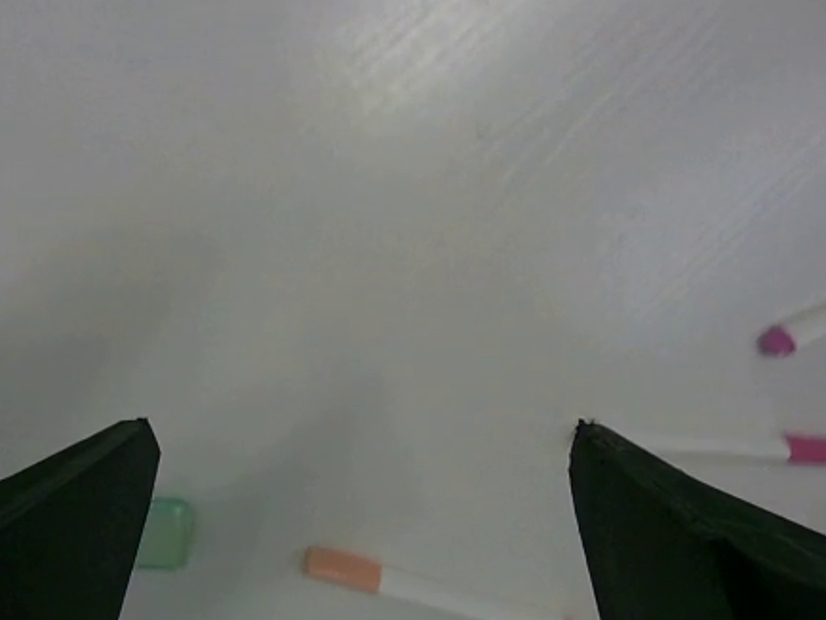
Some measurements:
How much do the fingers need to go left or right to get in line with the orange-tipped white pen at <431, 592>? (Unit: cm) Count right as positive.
2.4
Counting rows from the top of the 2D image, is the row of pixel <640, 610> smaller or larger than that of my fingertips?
larger
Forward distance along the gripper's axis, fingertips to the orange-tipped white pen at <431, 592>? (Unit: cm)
4.0
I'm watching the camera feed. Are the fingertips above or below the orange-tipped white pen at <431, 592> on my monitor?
above
